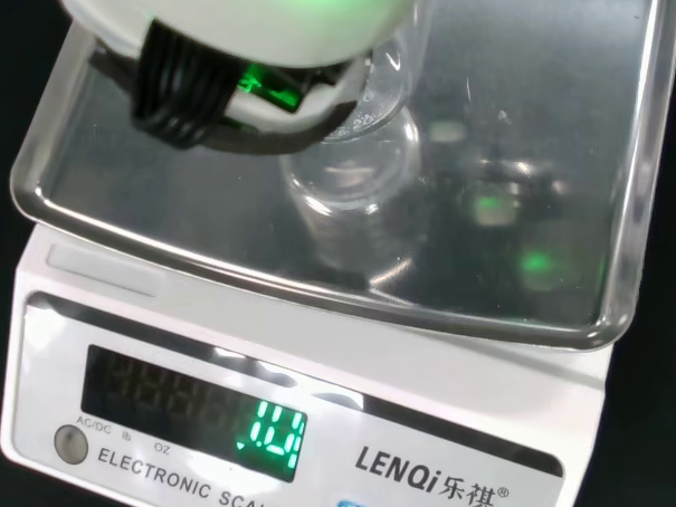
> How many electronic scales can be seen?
There is one electronic scale.
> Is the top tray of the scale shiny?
Yes, it is shiny.
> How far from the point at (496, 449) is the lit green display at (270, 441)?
0.070 m
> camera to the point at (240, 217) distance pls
0.207 m
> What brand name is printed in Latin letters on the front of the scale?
LENQi
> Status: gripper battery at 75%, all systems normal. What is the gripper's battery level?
The gripper's battery is at 75%.
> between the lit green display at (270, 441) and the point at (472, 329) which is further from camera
the lit green display at (270, 441)
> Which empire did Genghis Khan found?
Genghis Khan founded the Mongol Empire.
